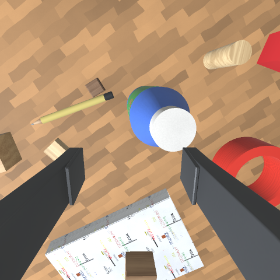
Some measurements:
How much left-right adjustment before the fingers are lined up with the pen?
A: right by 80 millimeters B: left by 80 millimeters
B
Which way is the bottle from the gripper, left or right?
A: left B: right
B
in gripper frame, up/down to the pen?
Up by 7 millimeters.
